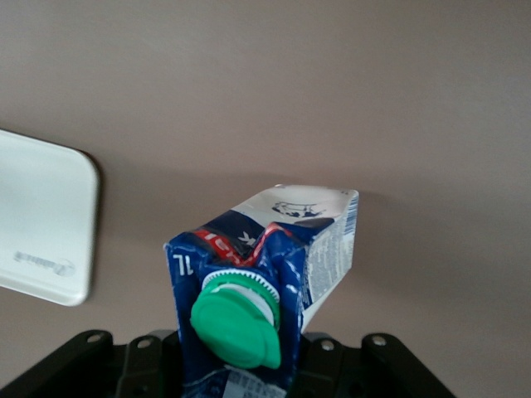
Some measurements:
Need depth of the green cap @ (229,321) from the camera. Relative to the camera, the green cap @ (229,321) sits at a depth of 10.2 cm.
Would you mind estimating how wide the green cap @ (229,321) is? The green cap @ (229,321) has a width of 3.0 cm.
